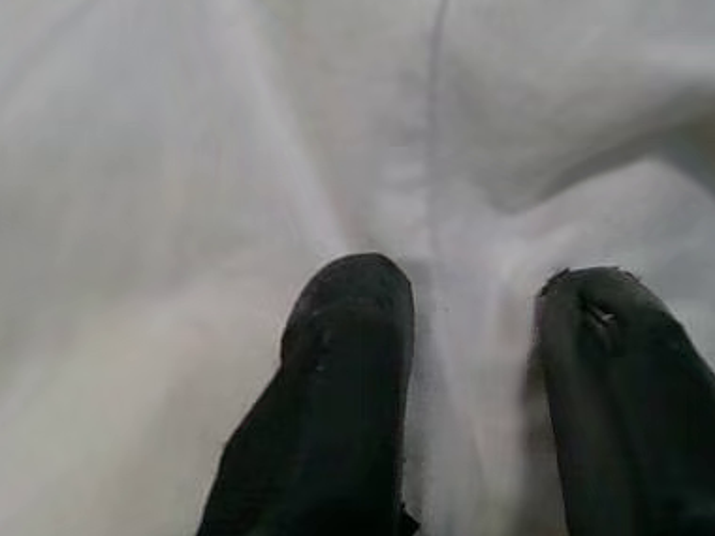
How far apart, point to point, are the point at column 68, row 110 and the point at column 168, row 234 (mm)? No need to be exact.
The direct distance between the point at column 68, row 110 and the point at column 168, row 234 works out to 29 millimeters.
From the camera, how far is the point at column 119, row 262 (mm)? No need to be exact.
The camera is separated from the point at column 119, row 262 by 124 millimeters.
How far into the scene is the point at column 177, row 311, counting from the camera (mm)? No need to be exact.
The point at column 177, row 311 lies at roughly 120 millimeters from the camera.
